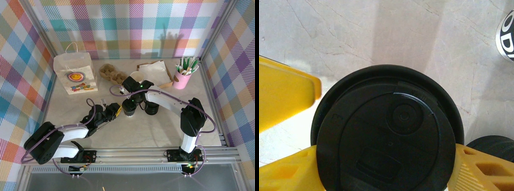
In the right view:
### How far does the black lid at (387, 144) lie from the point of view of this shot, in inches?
The black lid at (387, 144) sits about 3.2 in away.

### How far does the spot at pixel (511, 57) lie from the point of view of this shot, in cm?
Depth: 16.8 cm.

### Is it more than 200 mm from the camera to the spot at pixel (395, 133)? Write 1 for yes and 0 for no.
0

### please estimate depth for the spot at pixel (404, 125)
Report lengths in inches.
Roughly 3.2 in from the viewpoint.

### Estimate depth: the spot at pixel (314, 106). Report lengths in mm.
Roughly 212 mm.

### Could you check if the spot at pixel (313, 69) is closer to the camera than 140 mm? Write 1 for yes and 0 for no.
0

